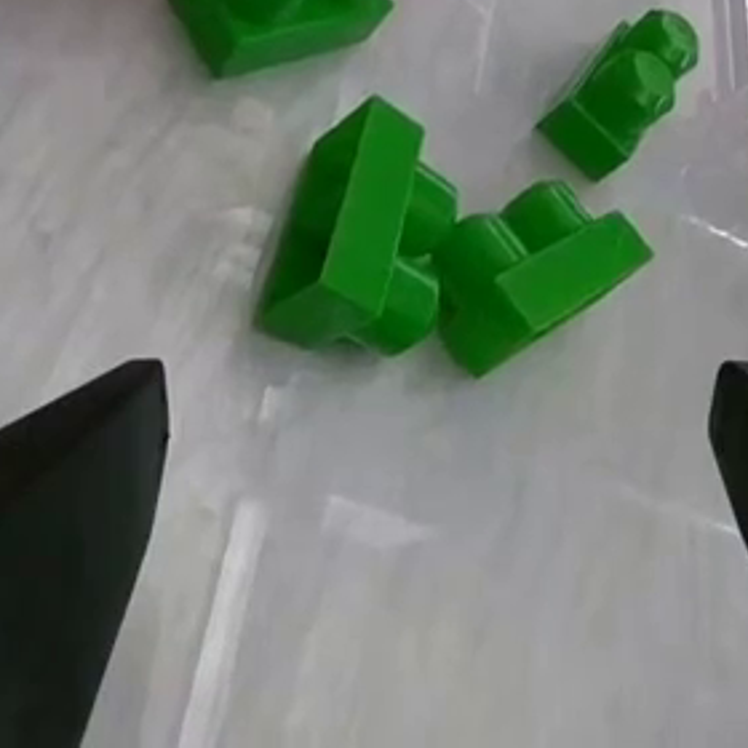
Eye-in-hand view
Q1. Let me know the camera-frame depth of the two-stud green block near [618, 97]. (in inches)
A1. 11.6 in

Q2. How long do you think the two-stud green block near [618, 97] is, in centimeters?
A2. 6.5 cm

